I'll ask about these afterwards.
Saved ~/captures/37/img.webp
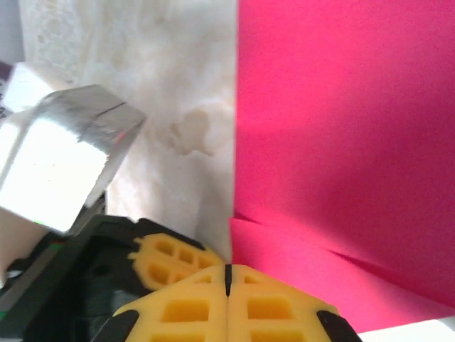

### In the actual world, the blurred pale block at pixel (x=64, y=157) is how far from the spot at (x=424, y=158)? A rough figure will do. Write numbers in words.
four inches

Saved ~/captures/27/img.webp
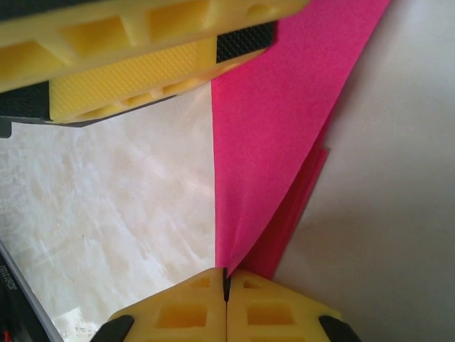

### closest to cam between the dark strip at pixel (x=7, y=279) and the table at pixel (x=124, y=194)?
the table

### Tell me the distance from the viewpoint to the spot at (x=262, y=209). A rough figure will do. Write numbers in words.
three inches

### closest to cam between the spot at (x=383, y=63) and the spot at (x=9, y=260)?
the spot at (x=383, y=63)

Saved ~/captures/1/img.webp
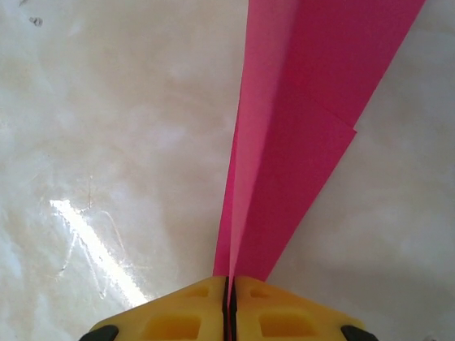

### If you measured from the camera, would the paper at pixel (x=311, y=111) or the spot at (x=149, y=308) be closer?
the spot at (x=149, y=308)

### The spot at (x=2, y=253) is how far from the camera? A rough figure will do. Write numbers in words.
four inches

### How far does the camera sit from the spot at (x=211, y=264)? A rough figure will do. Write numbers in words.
four inches

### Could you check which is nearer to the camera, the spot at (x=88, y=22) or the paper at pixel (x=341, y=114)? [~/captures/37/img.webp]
the paper at pixel (x=341, y=114)

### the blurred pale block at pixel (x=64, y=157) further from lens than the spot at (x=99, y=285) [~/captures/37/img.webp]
no

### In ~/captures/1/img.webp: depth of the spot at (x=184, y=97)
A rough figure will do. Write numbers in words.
four inches

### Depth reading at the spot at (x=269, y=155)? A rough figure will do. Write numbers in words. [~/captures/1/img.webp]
four inches

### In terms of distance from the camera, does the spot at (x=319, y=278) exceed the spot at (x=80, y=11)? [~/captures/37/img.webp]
no

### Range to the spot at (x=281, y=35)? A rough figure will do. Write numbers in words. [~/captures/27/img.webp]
three inches

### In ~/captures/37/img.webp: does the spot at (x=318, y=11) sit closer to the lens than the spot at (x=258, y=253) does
yes

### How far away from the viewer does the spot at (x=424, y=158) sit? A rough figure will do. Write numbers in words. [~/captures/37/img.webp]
three inches

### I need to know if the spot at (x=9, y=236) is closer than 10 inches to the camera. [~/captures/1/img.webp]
yes

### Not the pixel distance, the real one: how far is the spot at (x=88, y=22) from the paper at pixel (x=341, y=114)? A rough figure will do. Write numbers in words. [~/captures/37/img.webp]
eleven inches

